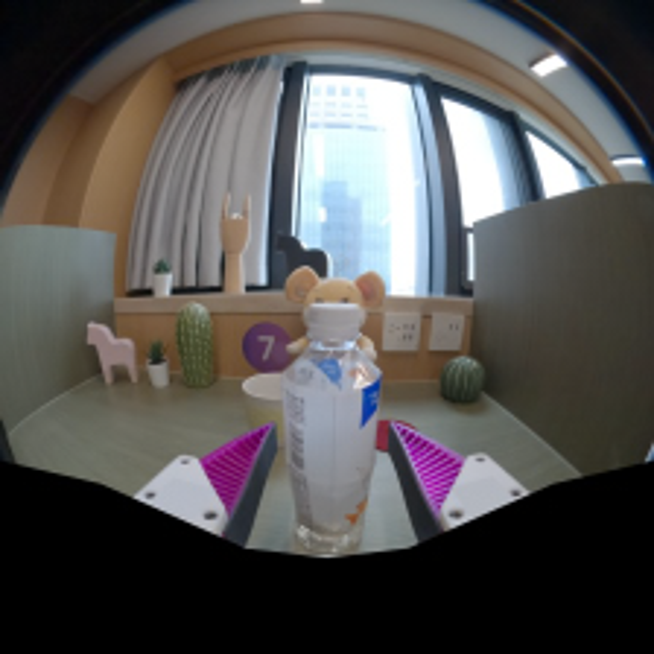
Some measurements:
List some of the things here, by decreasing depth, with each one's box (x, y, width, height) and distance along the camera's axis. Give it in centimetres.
- gray curtain: [128, 55, 158, 234], 74.9 cm
- wooden hand model: [219, 193, 32, 102], 61.7 cm
- purple number disc: [242, 321, 50, 53], 57.2 cm
- small potted cactus: [152, 260, 20, 38], 55.6 cm
- mouse plush toy: [286, 266, 99, 93], 49.8 cm
- small potted cactus: [146, 342, 23, 46], 48.8 cm
- tall green cactus: [175, 304, 41, 84], 48.1 cm
- white bowl: [242, 374, 41, 73], 38.7 cm
- clear plastic bottle: [283, 304, 99, 251], 13.2 cm

